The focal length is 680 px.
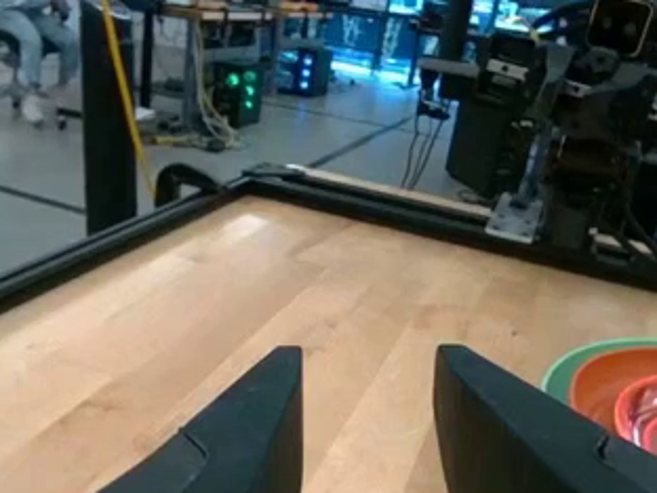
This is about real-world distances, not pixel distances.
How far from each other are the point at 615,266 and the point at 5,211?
9.303 ft

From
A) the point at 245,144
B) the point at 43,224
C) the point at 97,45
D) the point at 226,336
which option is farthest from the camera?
the point at 245,144

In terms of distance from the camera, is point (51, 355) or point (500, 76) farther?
point (500, 76)

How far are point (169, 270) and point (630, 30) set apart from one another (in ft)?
1.373

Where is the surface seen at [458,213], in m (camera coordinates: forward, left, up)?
(0.793, -0.148, 0.037)

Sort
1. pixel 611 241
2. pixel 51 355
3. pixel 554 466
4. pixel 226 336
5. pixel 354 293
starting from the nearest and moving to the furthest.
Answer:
pixel 554 466, pixel 51 355, pixel 226 336, pixel 354 293, pixel 611 241

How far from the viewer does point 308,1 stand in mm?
4658

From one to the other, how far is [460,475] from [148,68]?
4.776 m

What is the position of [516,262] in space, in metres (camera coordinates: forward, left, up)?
(0.708, -0.193, -0.017)

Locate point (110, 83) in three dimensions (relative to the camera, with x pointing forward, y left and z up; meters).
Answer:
(1.564, 0.503, 0.375)

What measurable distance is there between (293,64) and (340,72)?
336mm

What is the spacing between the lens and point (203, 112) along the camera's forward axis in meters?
4.419

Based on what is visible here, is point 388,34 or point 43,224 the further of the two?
point 388,34

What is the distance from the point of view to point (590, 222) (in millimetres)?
719

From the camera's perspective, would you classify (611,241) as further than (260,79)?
No

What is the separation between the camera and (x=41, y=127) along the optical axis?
4.357 m

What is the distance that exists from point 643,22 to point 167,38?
444.2 cm

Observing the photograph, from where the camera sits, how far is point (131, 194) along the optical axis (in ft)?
5.424

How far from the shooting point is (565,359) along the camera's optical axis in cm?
41.1

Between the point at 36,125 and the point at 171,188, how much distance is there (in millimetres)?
4084

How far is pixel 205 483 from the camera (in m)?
0.062

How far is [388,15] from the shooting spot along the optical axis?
15.540 feet

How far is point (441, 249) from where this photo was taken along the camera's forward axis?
0.712m
